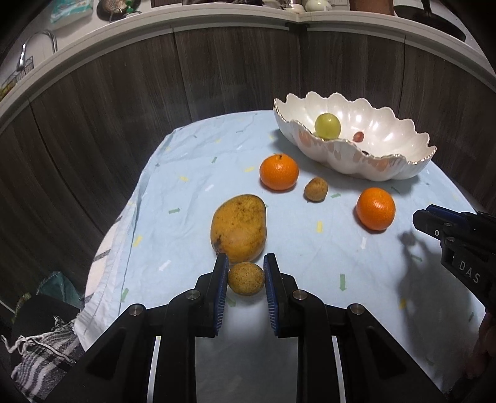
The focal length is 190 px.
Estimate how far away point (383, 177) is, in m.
0.182
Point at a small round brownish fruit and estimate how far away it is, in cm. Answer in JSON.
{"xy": [245, 278], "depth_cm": 10.2}
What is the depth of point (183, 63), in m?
0.353
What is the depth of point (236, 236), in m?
0.140
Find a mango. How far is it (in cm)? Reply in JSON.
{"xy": [238, 228], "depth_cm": 14.5}
